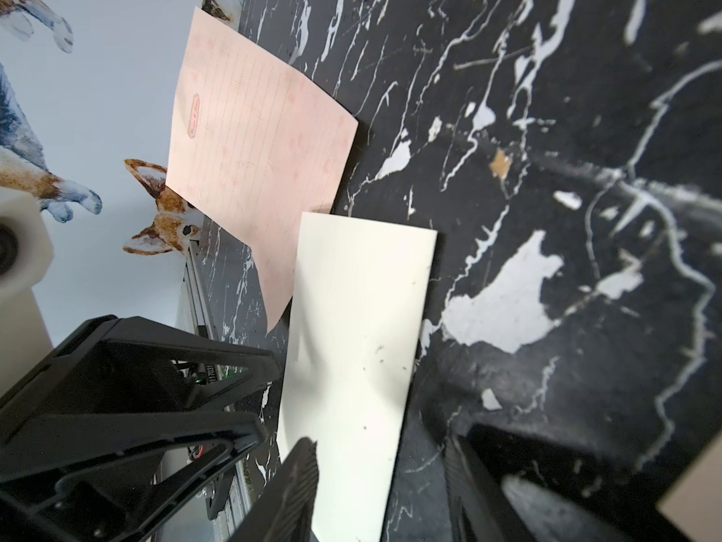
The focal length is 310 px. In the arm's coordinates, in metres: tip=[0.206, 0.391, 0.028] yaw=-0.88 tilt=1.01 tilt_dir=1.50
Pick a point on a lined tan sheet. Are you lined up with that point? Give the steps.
Lined tan sheet: pixel (260, 130)
Going straight down, the gripper lands at: (422, 438)
Gap right in the image ~ -0.136 m
Gap up in the image ~ 0.168 m
Image right, in the arm's axes = (cos(yaw), sin(yaw)) = (cos(-0.88), sin(-0.88)) = (0.637, -0.771)
Image up, in the arm's axes = (-sin(yaw), cos(yaw)) = (0.771, 0.637)
Move = gap right * image right + gap up * image up = -0.136 * (0.637, -0.771) + 0.168 * (0.771, 0.637) = (0.043, 0.212) m
Goal = tip + move = (0.206, 0.391) + (0.043, 0.212) = (0.249, 0.603) m
Length of the move = sqrt(0.043**2 + 0.212**2) = 0.216 m
Lined up (within 0.02 m)? 0.216 >= 0.02, so no
